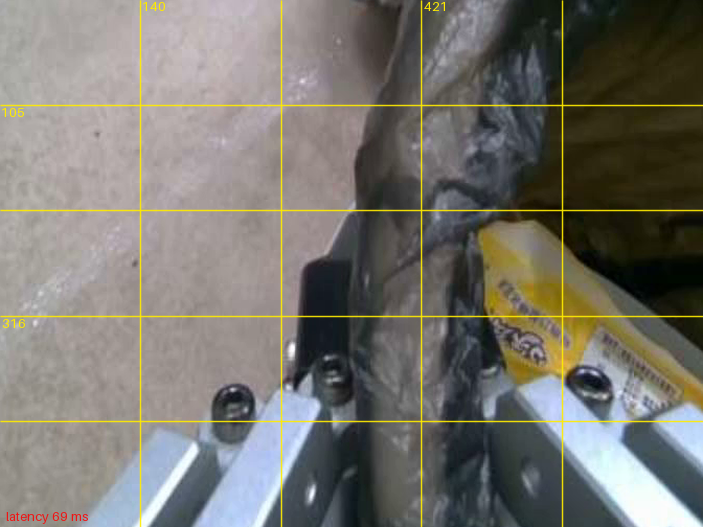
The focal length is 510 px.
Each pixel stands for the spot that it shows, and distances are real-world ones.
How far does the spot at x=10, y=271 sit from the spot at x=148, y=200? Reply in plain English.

Just about 14.9 cm.

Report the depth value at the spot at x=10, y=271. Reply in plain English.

Estimated at 51.7 cm.

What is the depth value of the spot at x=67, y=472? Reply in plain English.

That's 43.0 cm.

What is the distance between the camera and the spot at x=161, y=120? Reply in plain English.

Its depth is about 65.8 cm.

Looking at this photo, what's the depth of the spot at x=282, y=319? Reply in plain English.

Close to 53.2 cm.

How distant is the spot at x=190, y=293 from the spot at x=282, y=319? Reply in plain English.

Best guess: 9.9 cm.

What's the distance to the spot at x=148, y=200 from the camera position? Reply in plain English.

58.7 cm or so.

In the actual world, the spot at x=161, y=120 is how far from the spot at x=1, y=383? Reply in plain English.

Just about 30.7 cm.

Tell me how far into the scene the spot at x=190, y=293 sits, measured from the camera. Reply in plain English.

Looks like 53.2 cm.

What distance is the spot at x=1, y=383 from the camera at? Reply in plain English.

45.9 cm or so.

